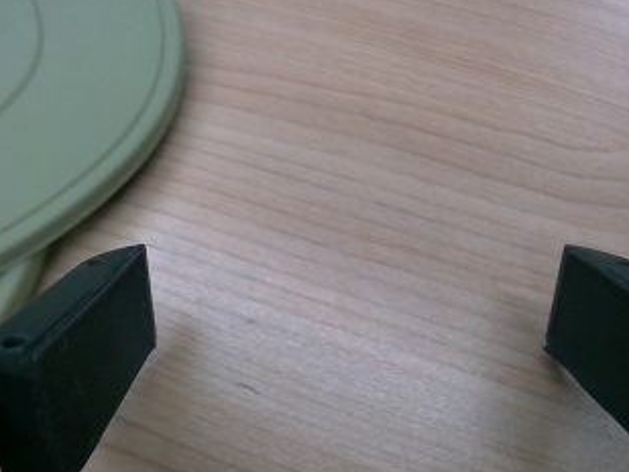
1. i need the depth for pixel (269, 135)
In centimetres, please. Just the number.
13.1
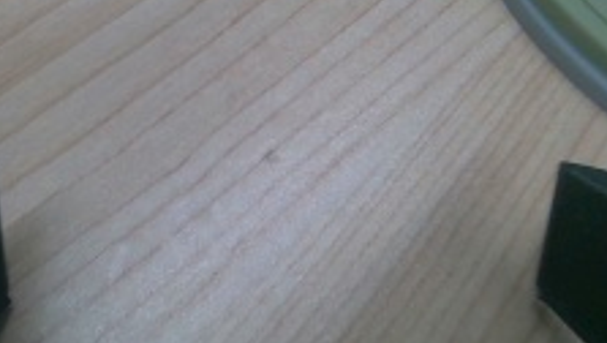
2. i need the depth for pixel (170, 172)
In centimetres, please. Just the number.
10.6
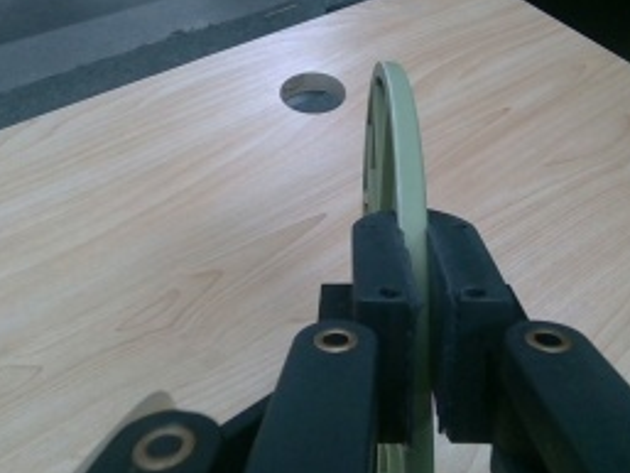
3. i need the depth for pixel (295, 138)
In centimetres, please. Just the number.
37.0
